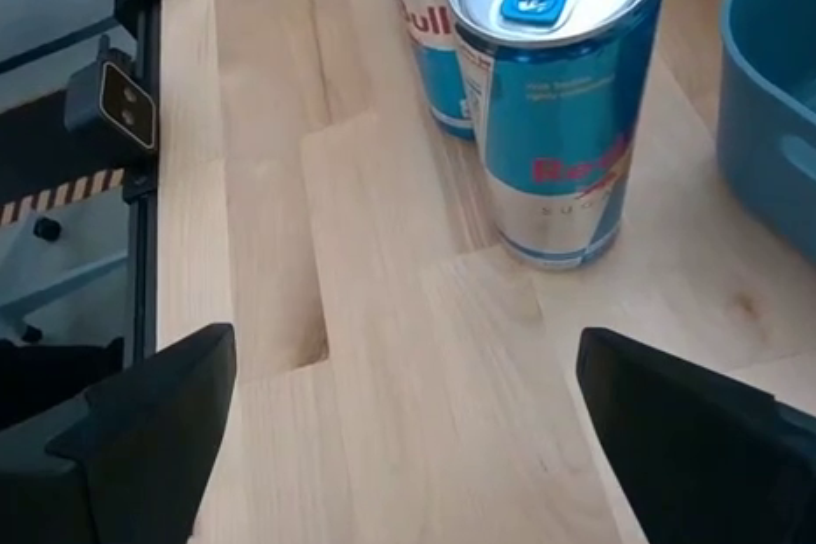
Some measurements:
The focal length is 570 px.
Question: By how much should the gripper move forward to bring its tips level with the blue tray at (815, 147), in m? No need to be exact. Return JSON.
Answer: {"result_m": 0.07}

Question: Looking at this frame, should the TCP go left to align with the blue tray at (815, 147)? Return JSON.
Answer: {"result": false}

